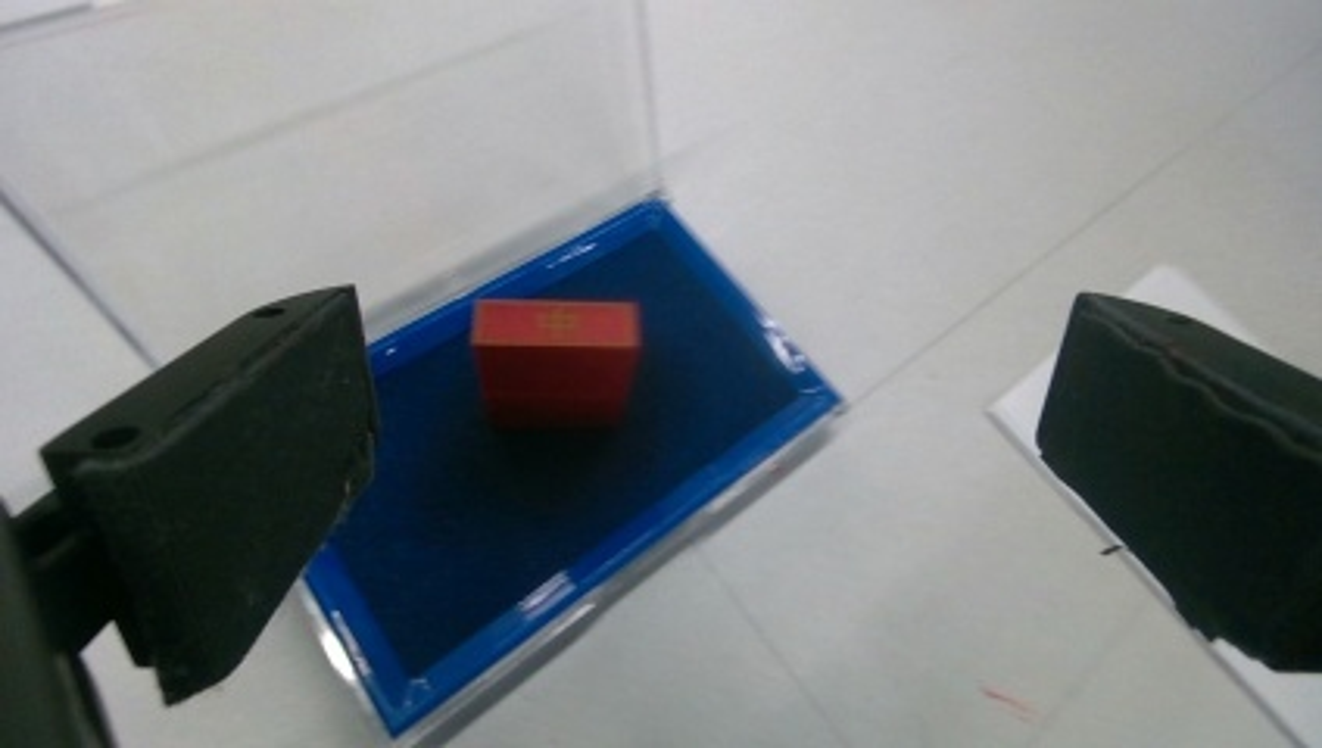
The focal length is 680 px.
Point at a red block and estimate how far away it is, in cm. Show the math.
Pixel: (556, 363)
Edges: (475, 363), (637, 363)
Size in the image = 637 - 475 = 162 px
Actual size: about 3.4 cm
Distance = focal length * actual size / size in the image = 680 * 3.4 / 162 = 14.3 cm
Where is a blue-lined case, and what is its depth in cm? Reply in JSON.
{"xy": [578, 515], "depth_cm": 16.2}
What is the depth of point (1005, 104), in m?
0.276
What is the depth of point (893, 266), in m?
0.229
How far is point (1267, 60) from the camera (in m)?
0.318
